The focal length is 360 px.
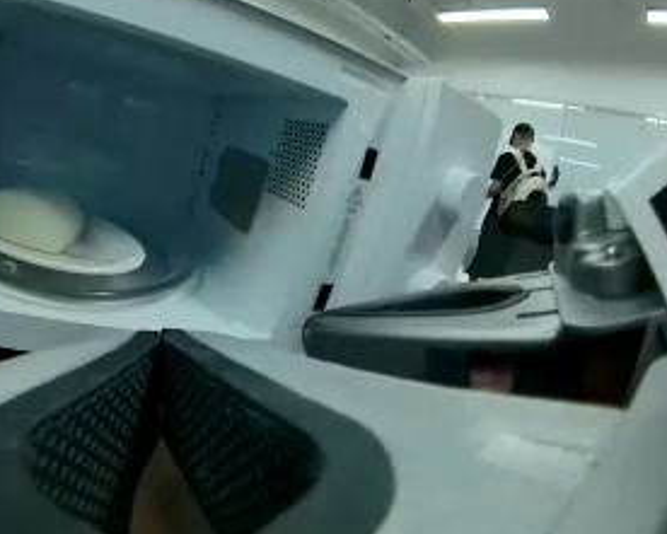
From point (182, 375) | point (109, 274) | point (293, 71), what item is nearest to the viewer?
point (182, 375)

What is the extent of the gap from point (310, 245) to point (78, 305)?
0.533 feet

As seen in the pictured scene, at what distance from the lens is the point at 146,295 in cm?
24.9

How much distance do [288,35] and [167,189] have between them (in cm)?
30.0

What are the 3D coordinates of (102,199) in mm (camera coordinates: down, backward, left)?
(-71, -378, 273)

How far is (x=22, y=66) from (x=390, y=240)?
1.340 ft

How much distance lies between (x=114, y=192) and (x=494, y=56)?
553.6 cm

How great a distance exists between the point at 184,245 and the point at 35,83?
0.863 feet

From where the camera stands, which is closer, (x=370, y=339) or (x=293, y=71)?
(x=370, y=339)

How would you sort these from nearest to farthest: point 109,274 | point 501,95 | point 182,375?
point 182,375 → point 109,274 → point 501,95

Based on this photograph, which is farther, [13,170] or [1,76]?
[13,170]

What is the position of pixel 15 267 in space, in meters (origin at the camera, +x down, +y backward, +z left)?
(0.013, -0.178, 0.195)

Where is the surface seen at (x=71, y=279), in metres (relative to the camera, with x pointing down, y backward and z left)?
(0.018, -0.205, 0.168)

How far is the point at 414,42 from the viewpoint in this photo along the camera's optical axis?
4668mm

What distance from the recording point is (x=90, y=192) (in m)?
0.366

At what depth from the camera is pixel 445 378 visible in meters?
0.132

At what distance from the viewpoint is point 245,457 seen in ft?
0.276

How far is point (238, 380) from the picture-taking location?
0.286 feet

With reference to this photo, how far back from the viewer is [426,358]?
13.2cm

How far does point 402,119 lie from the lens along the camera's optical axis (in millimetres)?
261

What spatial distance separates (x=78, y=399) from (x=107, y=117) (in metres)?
0.397

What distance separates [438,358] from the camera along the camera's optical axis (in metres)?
0.130

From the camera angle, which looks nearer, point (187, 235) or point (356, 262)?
point (356, 262)
